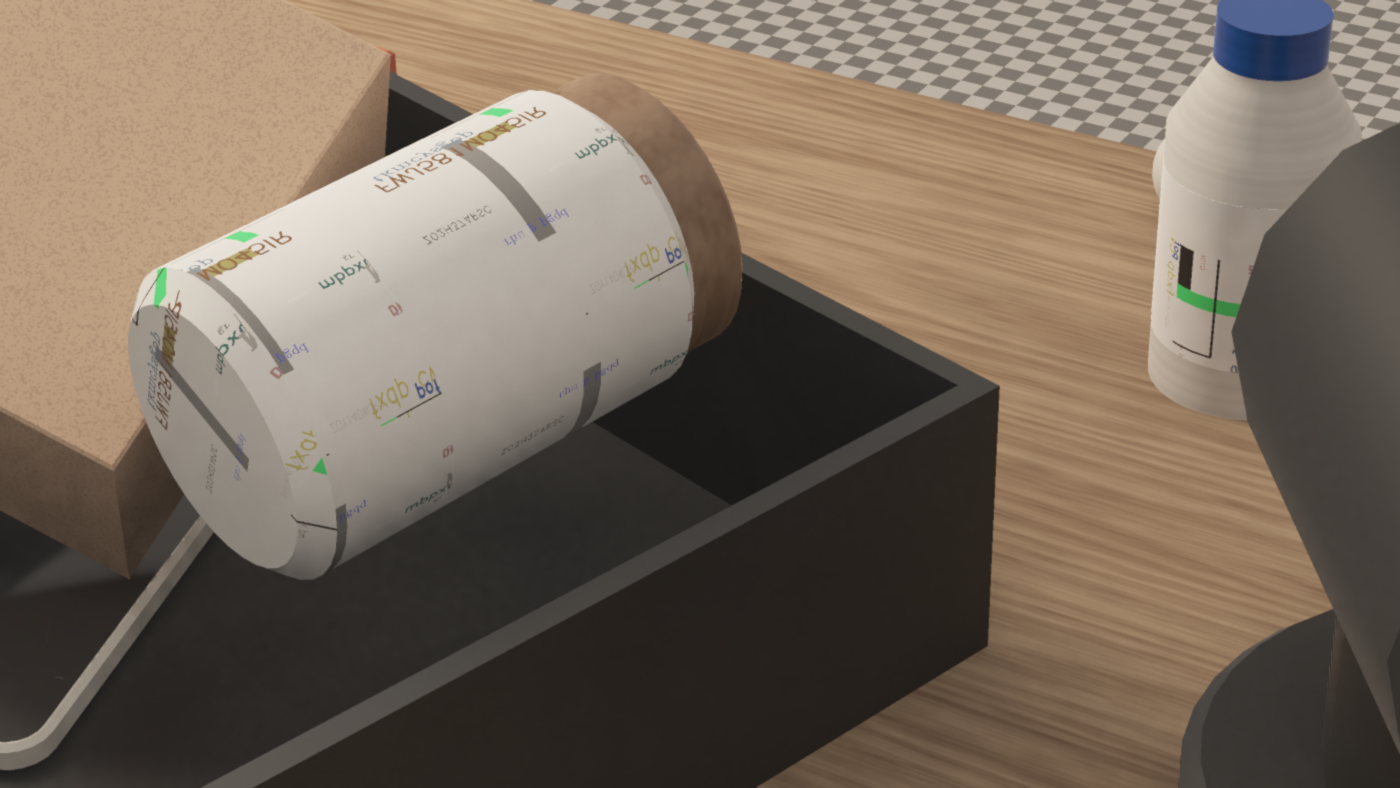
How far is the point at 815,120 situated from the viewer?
950 millimetres

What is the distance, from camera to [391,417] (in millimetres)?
612

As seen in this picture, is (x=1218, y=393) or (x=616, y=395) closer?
(x=616, y=395)

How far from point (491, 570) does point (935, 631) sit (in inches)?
4.64

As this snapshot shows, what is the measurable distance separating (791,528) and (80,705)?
179mm

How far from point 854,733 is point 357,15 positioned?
1.433ft

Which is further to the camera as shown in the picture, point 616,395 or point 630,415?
point 630,415

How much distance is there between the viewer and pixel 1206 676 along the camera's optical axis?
0.695 meters

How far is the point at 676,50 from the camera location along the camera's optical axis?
0.997 metres

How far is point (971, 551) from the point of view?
0.686 meters

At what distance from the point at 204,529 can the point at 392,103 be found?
0.458 feet

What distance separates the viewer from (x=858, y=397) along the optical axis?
69.7 centimetres

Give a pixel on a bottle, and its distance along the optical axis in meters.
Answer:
(1237, 184), 0.755 meters

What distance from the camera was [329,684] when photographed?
69.3 cm

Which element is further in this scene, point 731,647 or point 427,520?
point 427,520

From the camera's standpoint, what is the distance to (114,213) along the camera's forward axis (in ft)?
2.229

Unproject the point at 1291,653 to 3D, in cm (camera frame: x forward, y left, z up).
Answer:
(64.5, -13.2, -5.8)

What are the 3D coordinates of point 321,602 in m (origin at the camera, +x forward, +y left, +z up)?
(0.721, 0.094, -0.052)
